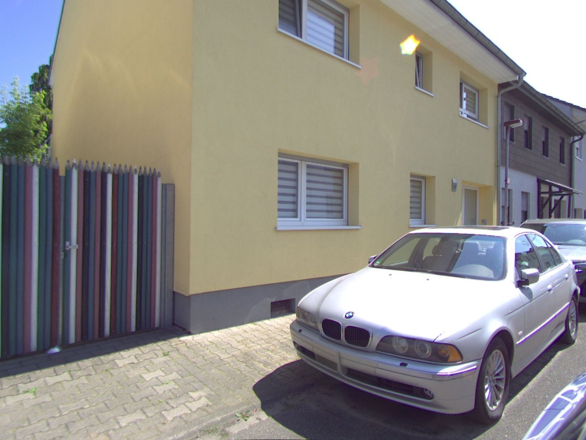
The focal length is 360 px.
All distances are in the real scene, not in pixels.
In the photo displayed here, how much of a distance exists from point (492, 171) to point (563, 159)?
987 centimetres

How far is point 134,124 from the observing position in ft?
19.4

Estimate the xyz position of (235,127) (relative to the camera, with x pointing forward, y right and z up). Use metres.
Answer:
(4.88, -0.79, 1.20)

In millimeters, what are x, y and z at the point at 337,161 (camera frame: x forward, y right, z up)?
(6732, 821, 1042)

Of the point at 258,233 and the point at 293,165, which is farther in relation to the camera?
the point at 293,165

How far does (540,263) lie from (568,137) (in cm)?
1711

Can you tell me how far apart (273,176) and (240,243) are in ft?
3.62

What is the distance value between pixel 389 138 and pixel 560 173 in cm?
1412

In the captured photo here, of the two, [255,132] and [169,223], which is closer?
[169,223]

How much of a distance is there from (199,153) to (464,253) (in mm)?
4205

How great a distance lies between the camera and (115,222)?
4.24 metres

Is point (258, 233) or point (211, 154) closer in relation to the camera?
point (211, 154)

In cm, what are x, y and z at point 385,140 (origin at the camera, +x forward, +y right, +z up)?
(734, 184, 153)

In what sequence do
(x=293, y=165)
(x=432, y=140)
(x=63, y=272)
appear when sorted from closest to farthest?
(x=63, y=272) → (x=293, y=165) → (x=432, y=140)

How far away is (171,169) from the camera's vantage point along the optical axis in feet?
16.0

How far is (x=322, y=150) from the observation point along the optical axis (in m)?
6.09

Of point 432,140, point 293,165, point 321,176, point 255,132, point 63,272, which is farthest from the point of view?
point 432,140

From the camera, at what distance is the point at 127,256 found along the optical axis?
4333mm

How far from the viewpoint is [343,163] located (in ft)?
22.4

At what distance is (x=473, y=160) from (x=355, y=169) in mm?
5096

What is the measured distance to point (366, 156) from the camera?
22.6 ft

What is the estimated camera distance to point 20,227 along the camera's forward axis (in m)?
3.56

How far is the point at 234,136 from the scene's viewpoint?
193 inches
